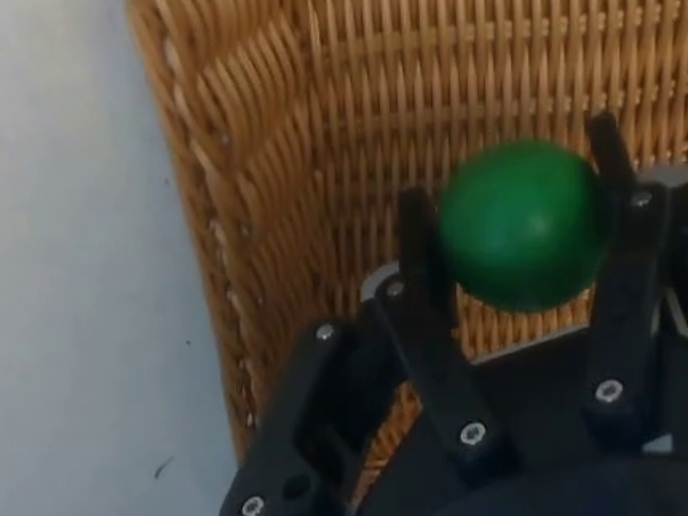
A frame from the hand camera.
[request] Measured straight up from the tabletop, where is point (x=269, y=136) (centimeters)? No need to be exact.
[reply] 3 centimetres.
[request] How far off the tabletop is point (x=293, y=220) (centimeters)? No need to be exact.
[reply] 3 centimetres.
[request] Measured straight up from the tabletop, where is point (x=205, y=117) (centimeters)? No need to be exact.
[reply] 5 centimetres.
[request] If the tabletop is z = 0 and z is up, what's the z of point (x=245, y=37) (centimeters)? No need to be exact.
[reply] 3 centimetres.
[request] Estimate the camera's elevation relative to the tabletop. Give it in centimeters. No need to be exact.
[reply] 29 centimetres.
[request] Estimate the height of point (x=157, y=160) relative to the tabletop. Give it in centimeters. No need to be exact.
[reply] 0 centimetres.
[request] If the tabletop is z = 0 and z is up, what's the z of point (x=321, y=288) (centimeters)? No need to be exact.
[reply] 2 centimetres.
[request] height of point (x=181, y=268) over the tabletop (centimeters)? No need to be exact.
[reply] 0 centimetres.
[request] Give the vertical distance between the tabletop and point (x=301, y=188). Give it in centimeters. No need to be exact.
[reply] 2 centimetres.
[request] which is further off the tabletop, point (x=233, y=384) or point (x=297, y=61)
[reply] Point (x=233, y=384).
